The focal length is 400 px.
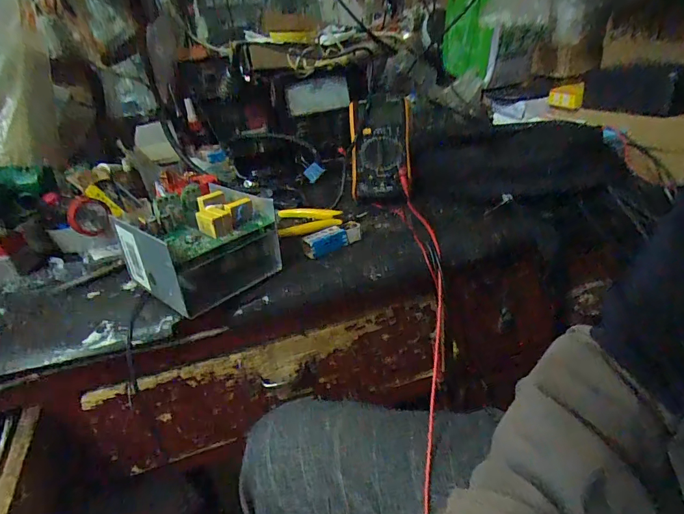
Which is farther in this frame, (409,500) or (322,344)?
(322,344)

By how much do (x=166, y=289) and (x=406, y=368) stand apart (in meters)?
0.289

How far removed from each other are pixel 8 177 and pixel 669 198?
2.821 feet

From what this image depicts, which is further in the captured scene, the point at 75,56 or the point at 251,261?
the point at 75,56

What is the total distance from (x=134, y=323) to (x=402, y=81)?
2.041 feet

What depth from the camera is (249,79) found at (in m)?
0.877

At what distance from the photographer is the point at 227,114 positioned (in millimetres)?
1029

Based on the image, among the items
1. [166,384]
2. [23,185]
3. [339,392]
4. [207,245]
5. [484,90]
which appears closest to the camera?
[207,245]

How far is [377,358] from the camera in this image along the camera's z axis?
1.553 ft

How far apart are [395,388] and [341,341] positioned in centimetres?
10.3

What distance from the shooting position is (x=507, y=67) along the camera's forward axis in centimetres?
66.3

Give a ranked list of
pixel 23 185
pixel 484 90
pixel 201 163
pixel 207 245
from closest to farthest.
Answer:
pixel 207 245 → pixel 23 185 → pixel 484 90 → pixel 201 163

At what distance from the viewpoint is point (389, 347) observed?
0.473 meters

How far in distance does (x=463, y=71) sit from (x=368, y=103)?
0.720ft

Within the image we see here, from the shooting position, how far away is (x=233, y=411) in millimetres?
437

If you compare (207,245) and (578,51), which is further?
(578,51)

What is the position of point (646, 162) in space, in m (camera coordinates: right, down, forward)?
(0.364, -0.112, 0.481)

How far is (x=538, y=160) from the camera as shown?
504mm

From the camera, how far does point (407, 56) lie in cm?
72.3

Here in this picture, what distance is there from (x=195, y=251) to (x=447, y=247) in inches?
12.09

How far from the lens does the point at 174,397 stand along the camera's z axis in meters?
0.414

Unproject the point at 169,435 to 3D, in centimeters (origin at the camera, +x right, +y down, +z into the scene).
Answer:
(-18.3, 18.9, 42.5)

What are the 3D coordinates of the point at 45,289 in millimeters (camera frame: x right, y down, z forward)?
(-325, 35, 440)
